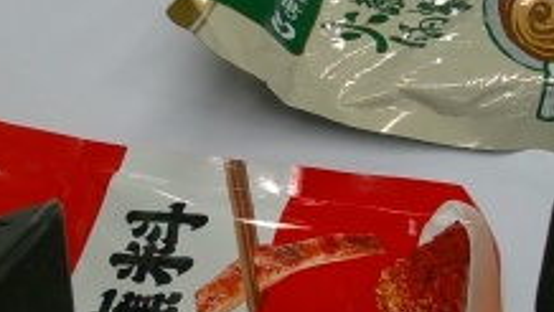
When the spot at pixel (x=219, y=267) and the spot at pixel (x=491, y=54) are compared by distance to the camera, the closer is the spot at pixel (x=219, y=267).
In this image, the depth of the spot at pixel (x=324, y=57) is roughly 8.3 inches.
The distance from the camera to the spot at pixel (x=34, y=79) is 8.4 inches.
The real-world distance between the spot at pixel (x=491, y=54) and the spot at pixel (x=308, y=112) is approximately 2.6 inches.
The nearer to the camera, of the spot at pixel (x=95, y=176) and the spot at pixel (x=308, y=112), is the spot at pixel (x=95, y=176).
In camera coordinates, the spot at pixel (x=186, y=173) has a depth of 6.8 inches.
